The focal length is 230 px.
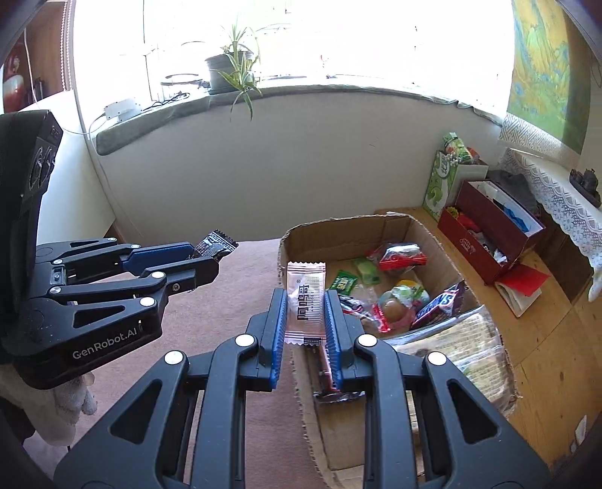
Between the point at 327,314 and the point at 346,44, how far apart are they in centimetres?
147.9

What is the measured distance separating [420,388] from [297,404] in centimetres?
15.3

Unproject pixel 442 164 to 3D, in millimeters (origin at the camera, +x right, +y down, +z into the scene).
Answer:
(484, -252, 671)

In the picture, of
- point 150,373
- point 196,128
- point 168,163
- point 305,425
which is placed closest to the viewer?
point 150,373

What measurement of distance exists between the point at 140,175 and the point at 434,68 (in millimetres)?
1798

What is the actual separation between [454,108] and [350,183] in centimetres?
47.9

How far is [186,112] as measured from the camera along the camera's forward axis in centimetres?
50.4

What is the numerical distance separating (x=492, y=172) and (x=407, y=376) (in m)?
1.010

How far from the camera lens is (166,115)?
19.49 inches

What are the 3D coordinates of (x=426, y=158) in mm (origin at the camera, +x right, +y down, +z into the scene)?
(437, -279, 706)

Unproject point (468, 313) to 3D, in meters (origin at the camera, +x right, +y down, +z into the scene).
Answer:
(0.141, 0.065, 0.152)

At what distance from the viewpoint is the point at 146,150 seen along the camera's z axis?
0.540 metres

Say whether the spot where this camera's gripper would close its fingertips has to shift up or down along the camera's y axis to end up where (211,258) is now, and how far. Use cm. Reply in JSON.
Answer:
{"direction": "up", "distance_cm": 2.3}

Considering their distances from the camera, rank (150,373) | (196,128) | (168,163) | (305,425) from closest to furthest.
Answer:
1. (150,373)
2. (305,425)
3. (196,128)
4. (168,163)

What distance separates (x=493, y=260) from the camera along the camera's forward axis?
0.498 metres

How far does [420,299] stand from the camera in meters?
0.221

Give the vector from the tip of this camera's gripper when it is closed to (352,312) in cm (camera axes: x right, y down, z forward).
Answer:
(4.3, 3.1, 6.9)

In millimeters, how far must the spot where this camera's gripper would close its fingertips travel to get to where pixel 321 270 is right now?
20

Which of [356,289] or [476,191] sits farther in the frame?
[476,191]

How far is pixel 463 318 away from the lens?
15.1 centimetres

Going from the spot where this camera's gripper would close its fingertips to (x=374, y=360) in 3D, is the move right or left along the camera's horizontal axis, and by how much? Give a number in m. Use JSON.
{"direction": "right", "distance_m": 0.024}

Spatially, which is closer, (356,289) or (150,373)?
(150,373)

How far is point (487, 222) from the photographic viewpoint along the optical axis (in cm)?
55.5

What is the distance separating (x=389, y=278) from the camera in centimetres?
26.7

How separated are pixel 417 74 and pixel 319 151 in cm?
120.0

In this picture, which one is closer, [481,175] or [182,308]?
[182,308]

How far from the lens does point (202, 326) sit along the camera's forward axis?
0.236 metres
